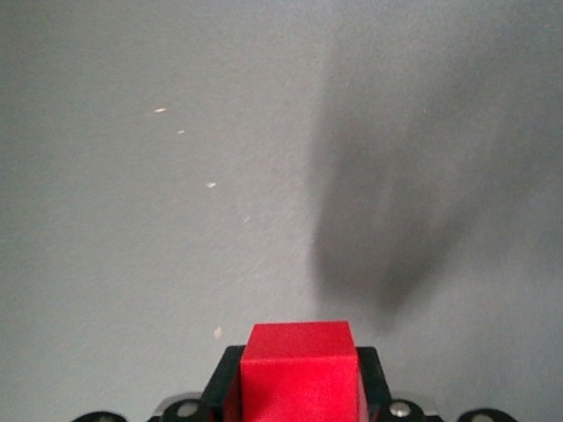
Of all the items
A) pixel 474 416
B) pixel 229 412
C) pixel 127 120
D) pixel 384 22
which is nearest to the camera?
pixel 474 416

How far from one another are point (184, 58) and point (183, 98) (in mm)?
15

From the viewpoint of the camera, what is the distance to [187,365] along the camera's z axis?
0.226 metres

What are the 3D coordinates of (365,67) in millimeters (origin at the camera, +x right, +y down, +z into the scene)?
(30, -52, 168)

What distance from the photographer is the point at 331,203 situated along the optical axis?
0.609 feet

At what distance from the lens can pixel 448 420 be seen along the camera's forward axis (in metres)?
0.196

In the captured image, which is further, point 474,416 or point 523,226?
point 523,226

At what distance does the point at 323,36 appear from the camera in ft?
0.557

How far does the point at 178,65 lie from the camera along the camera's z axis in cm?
18.8

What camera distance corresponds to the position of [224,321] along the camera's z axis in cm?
21.4

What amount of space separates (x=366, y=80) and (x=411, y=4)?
30 mm

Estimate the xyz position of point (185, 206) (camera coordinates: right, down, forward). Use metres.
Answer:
(-0.040, -0.002, 0.204)

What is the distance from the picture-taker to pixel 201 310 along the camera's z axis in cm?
21.6

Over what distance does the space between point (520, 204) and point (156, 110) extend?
147mm

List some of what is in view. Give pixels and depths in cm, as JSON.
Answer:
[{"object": "red cube", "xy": [299, 396], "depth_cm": 14.1}]

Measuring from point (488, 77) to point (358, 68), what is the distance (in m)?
0.046

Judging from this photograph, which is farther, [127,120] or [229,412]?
[127,120]

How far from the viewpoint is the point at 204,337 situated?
21.9 cm
